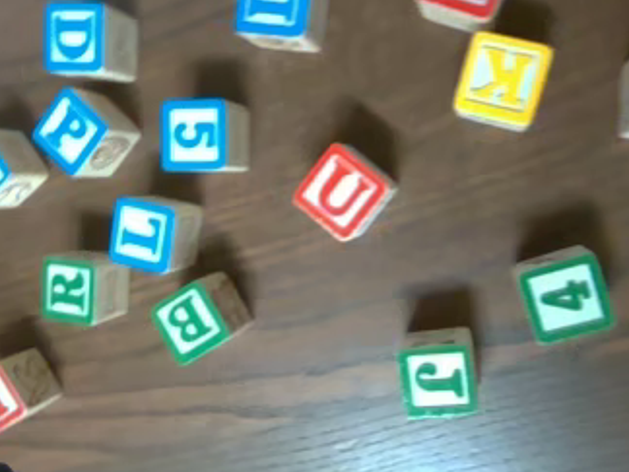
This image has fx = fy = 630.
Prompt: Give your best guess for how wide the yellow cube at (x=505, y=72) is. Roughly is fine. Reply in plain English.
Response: A grasp on the yellow cube at (x=505, y=72) requires a jaw opening of about 3 cm.

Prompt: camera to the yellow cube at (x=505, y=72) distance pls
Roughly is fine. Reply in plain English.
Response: The yellow cube at (x=505, y=72) has a depth from the camera of 24 cm.

